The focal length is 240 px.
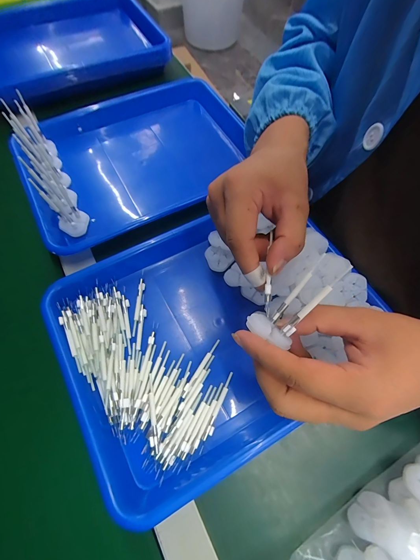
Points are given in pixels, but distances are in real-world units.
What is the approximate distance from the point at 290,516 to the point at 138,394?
17.7 centimetres

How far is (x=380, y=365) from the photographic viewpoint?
0.489 feet

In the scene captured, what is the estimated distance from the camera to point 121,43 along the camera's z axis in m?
0.625

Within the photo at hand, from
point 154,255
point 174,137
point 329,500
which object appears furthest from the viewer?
point 174,137

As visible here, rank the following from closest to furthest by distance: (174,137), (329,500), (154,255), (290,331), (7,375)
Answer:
(290,331)
(329,500)
(154,255)
(174,137)
(7,375)

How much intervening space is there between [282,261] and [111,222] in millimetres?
248

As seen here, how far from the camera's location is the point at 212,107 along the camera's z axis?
47.5 centimetres

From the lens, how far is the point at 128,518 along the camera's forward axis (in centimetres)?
17.5

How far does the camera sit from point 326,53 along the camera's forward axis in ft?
0.917

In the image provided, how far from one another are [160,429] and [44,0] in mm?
794

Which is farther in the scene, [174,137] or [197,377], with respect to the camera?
[174,137]

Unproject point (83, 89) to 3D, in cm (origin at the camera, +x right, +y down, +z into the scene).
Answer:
(-22.3, -32.9, 44.8)

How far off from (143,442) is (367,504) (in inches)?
8.14

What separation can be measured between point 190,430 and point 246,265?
167mm

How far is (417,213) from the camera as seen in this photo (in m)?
0.241

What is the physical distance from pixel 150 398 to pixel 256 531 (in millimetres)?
149

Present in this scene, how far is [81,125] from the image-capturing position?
15.94 inches

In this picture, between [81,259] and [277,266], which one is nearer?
[277,266]

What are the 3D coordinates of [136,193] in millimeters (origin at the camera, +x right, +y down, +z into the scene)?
(-110, -126, 370)

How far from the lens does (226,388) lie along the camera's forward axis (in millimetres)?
247

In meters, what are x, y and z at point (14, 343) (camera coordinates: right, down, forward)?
(-0.596, 0.196, 0.704)

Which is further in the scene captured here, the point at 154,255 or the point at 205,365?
the point at 154,255

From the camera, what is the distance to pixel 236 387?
25.0 cm
